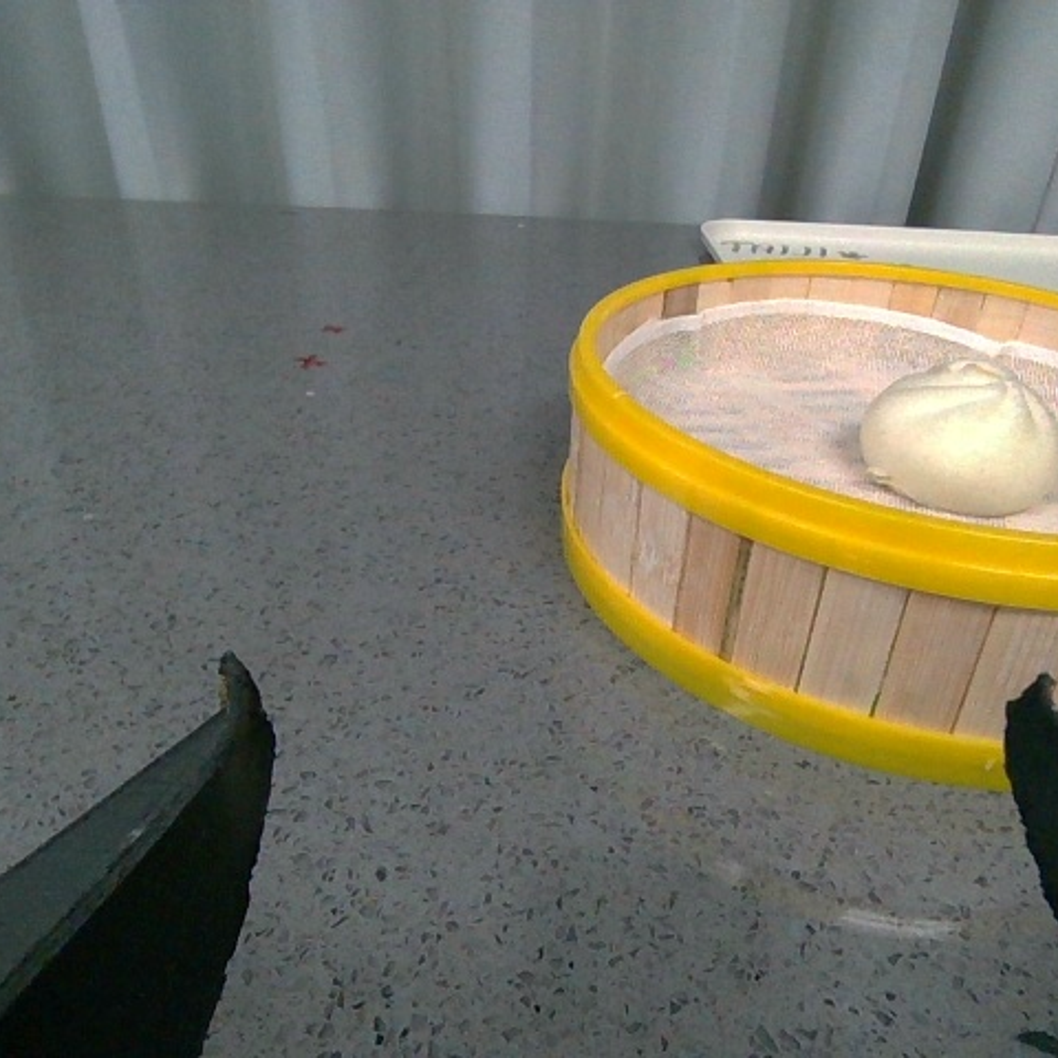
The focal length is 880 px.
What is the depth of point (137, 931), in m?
0.073
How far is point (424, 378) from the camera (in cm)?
40.5
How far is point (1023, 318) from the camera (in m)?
0.335
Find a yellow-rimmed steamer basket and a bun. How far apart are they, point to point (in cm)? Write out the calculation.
Yellow-rimmed steamer basket: pixel (818, 627), depth ~ 19.9 cm
Bun: pixel (959, 439), depth ~ 24.9 cm
Difference in the image plane ~ 7.4 cm
Depth difference = 24.9 - 19.9 = 5.0 cm
Straight-line distance = sqrt(difference in the image plane**2 + depth difference**2) = sqrt(7.4**2 + 5.0**2) = 8.9 cm
